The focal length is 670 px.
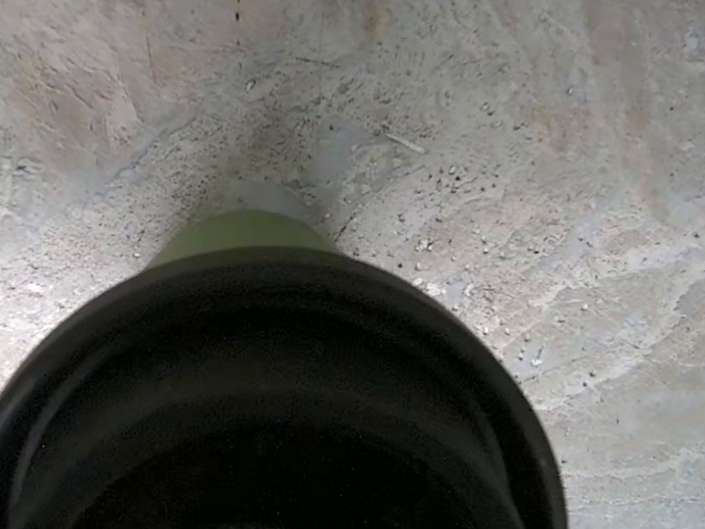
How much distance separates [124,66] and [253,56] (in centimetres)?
3.6

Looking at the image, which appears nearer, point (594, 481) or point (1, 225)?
point (1, 225)

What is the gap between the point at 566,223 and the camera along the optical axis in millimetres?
216

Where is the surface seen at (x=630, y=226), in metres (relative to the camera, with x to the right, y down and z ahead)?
(0.081, -0.011, 0.220)

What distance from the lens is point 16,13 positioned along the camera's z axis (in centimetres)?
17.2

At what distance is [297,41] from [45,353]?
0.13 m

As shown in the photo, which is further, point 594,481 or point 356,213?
point 594,481

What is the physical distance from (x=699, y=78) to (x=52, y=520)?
20.6cm

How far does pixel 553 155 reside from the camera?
210mm

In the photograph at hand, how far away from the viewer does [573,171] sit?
212 mm

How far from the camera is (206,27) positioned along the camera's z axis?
0.597 feet

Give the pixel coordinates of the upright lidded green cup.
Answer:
(252, 447)

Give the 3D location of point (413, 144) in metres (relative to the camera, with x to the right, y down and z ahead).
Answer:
(0.016, -0.033, 0.201)

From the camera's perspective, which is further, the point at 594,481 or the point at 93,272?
the point at 594,481

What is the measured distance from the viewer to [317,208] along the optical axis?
20.1 centimetres

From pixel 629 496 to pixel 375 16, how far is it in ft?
0.55

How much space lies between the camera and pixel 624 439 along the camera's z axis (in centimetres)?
23.7

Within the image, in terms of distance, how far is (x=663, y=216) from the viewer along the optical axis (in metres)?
0.22
